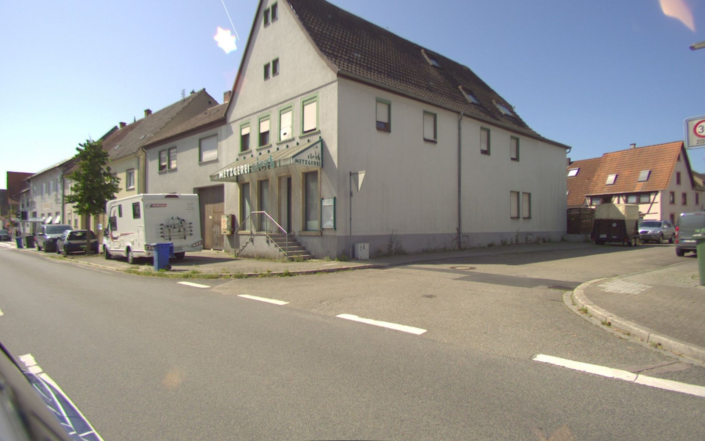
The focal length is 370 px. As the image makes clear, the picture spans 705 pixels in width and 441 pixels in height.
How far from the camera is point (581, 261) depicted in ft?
43.5

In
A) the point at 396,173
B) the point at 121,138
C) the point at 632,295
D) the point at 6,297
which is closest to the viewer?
the point at 632,295

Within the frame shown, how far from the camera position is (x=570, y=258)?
14452mm

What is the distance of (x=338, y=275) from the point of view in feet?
35.6

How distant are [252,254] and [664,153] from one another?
46.3m

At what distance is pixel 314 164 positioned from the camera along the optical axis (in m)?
13.9

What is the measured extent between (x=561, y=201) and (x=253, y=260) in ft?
71.5

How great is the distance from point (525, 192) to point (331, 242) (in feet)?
48.3

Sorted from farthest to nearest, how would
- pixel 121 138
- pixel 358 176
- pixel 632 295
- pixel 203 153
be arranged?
pixel 121 138
pixel 203 153
pixel 358 176
pixel 632 295

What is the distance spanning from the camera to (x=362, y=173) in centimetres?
1323

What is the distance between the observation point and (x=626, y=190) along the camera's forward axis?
40.3 metres

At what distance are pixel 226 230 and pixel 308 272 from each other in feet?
31.9

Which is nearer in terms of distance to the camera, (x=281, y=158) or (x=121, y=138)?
(x=281, y=158)

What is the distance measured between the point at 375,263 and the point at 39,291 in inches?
379

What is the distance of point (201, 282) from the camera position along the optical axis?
33.1ft

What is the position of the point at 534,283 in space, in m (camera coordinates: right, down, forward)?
(4.29, 1.44, 8.40)

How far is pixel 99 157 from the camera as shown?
2061cm

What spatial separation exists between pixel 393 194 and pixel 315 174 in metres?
3.40

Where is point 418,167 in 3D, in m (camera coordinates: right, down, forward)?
(3.21, -2.27, 16.51)

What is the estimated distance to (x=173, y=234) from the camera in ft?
49.4

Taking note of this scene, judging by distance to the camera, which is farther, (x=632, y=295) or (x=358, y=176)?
(x=358, y=176)

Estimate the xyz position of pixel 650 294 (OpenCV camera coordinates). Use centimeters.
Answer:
(541, 131, 653)

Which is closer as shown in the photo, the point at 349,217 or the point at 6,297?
the point at 6,297
